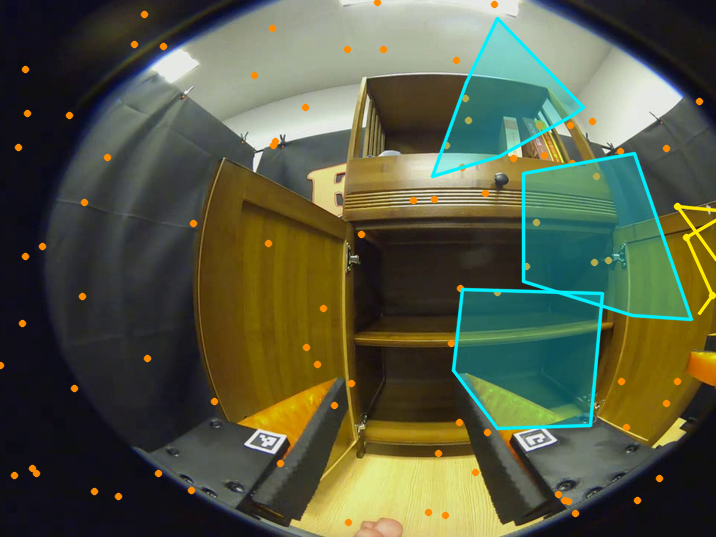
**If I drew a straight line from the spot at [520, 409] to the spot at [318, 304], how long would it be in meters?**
0.292 metres

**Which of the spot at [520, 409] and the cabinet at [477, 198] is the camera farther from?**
The cabinet at [477, 198]

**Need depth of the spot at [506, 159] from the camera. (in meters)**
0.358 metres

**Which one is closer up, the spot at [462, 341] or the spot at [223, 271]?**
The spot at [223, 271]

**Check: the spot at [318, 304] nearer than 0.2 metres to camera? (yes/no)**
No

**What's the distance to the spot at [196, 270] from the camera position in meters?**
0.153 metres

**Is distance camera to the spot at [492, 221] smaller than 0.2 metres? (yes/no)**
No

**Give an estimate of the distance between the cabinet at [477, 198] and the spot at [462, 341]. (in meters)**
0.287 metres

